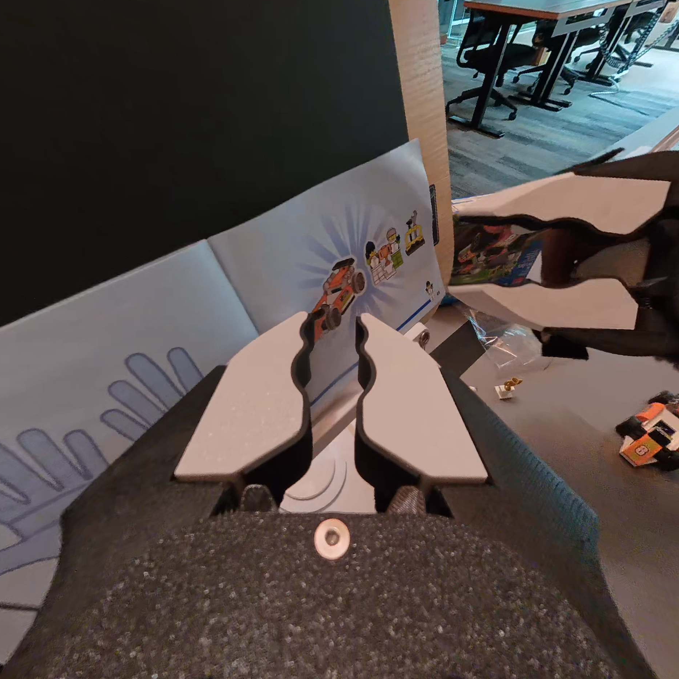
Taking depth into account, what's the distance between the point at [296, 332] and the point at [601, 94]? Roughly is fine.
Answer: 511 cm
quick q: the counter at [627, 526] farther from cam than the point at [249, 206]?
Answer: Yep
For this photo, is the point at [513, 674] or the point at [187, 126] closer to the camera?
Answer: The point at [513, 674]
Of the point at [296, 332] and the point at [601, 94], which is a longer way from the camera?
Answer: The point at [601, 94]
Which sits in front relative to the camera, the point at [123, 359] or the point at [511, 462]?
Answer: The point at [511, 462]
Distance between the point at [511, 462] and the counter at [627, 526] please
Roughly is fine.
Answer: 35 cm
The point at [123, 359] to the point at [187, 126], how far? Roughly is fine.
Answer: 8 cm
